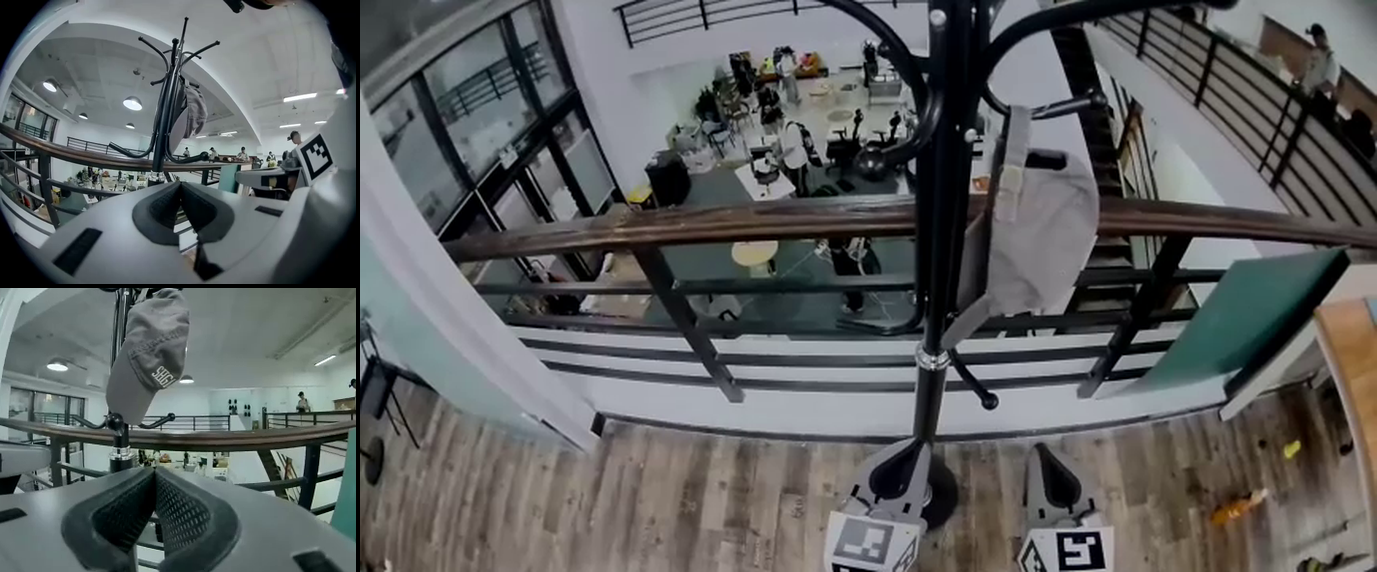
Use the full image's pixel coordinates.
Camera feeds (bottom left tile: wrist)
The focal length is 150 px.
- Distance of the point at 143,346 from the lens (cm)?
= 20.0
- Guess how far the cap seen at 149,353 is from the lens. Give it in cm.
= 20.4
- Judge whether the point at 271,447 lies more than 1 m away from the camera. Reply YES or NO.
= NO
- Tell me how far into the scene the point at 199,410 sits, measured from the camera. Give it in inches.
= 236.1
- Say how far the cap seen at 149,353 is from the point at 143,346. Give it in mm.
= 15
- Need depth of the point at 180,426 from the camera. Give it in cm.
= 618.6
